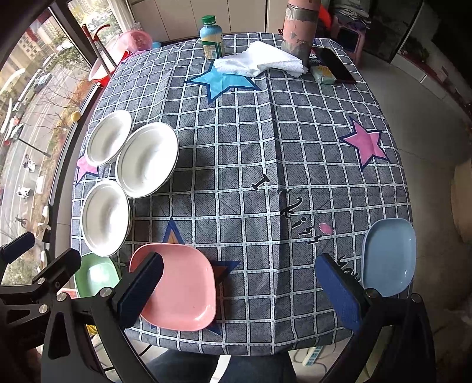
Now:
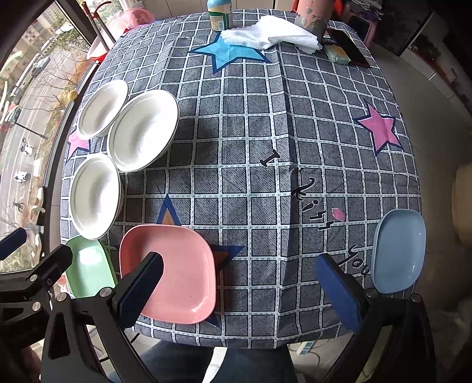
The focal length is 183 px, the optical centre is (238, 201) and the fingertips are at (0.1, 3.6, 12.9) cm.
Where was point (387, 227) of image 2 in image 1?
[374, 237]
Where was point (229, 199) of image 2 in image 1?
[225, 220]
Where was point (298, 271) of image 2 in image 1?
[290, 282]
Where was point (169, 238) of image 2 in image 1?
[173, 255]
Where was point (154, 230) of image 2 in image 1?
[160, 248]
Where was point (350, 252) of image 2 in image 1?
[339, 262]
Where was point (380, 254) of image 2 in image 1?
[369, 262]
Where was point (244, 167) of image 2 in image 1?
[237, 191]
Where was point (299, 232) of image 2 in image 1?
[289, 247]
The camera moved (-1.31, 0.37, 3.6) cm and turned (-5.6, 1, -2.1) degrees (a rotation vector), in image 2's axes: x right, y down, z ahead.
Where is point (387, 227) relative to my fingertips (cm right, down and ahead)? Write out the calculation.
Match in image 1: (374, 237)
Lens distortion: too large to triangulate
Depth by eye ≈ 22.8 cm
Right of the camera ≈ 25.0 cm
Down from the camera ≈ 4.5 cm
From the fingertips = (right, down, depth) − fingertips = (25.0, 4.5, 22.8) − (0.1, 3.6, 12.9) = (24.9, 0.9, 9.9) cm
Is that point where the fingertips would close? no
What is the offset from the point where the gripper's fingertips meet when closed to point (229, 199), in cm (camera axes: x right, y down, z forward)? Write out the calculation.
Match in image 1: (225, 220)
Lens distortion: small
Without the rotation = (225, 220) rotated by (5.6, -1, 2.1) degrees = (222, 202)
Shift in x = 222 − 229 = -7 px, too small to triangulate
Depth by eye ≈ 26.2 cm
Right of the camera = (x − centre x) × depth / focal length = (229 − 238) × 26.2 / 183 = -1.3 cm
Down from the camera = (y − centre y) × depth / focal length = (199 − 201) × 26.2 / 183 = -0.3 cm
From the fingertips = (right, down, depth) − fingertips = (-1.3, -0.3, 26.2) − (0.1, 3.6, 12.9) = (-1.4, -3.9, 13.3) cm
Is that point where the fingertips would close? no
